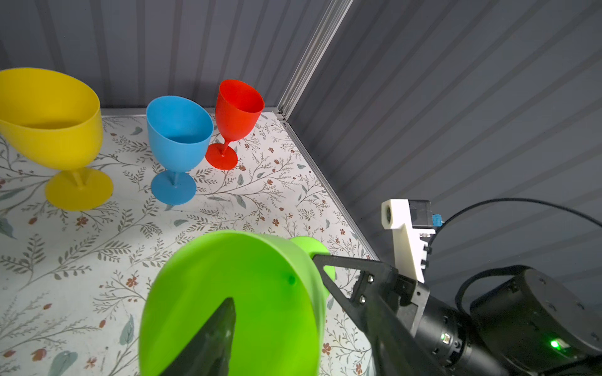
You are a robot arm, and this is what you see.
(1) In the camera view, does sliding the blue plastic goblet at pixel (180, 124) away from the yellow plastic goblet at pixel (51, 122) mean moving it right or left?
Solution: Right
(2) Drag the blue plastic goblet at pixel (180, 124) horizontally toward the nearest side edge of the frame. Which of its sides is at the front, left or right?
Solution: Left
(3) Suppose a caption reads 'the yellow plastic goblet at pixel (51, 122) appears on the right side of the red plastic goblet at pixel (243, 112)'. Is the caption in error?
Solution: Yes
